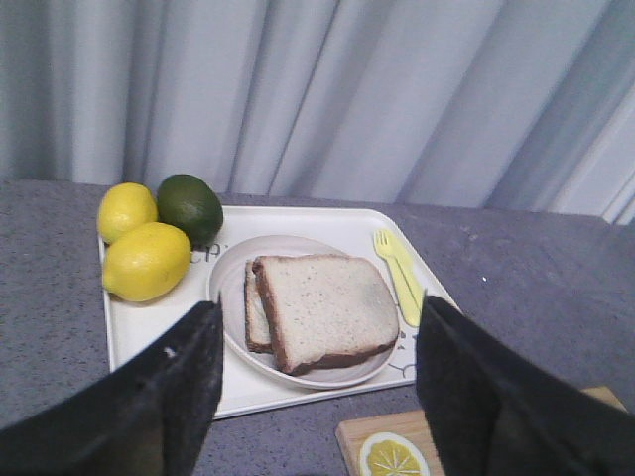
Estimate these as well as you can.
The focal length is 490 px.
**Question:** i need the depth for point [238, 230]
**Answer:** 22.8 inches.

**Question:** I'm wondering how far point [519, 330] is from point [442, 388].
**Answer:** 21.7 inches.

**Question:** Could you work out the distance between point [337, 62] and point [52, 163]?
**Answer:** 14.1 inches.

